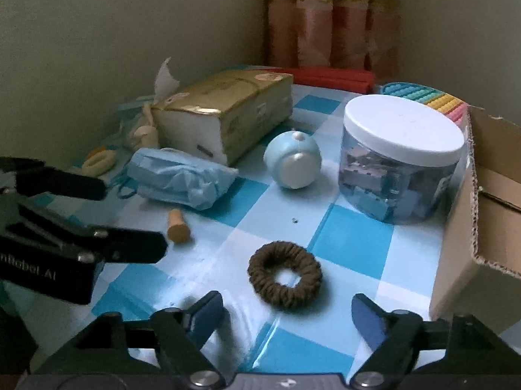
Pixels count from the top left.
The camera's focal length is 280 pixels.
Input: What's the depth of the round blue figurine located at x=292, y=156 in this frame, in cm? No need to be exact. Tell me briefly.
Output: The distance between the lens and the round blue figurine located at x=292, y=156 is 21 cm.
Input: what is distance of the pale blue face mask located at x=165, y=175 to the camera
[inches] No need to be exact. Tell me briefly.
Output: Measured from the camera, the pale blue face mask located at x=165, y=175 is 8 in away.
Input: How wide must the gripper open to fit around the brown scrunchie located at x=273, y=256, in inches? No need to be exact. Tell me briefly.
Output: The span of the brown scrunchie located at x=273, y=256 from edge to edge is 2 in.
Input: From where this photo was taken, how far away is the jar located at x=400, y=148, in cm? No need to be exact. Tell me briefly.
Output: Relative to the camera, the jar located at x=400, y=148 sits at a depth of 17 cm.
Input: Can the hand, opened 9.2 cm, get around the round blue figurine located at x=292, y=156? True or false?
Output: True
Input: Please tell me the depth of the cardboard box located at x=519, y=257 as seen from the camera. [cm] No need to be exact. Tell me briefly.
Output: The camera sees the cardboard box located at x=519, y=257 at a depth of 18 cm.
